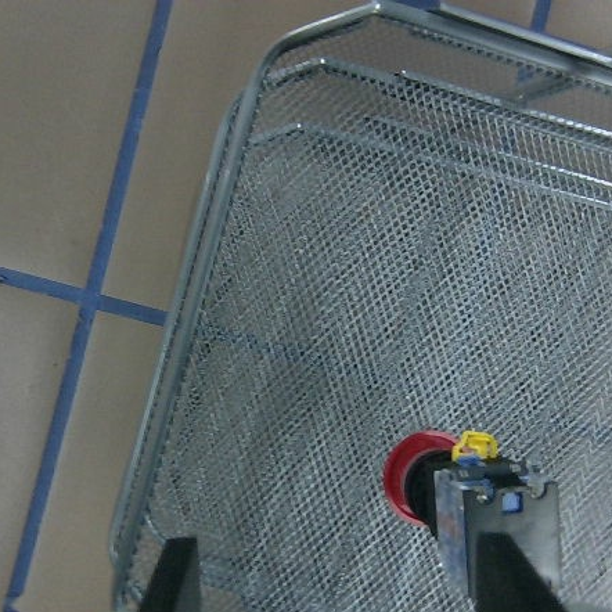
Prompt: Is the button at (413,479) at a distance of less than 100 mm from the tips of the gripper fingers? (yes/no)
Response: no

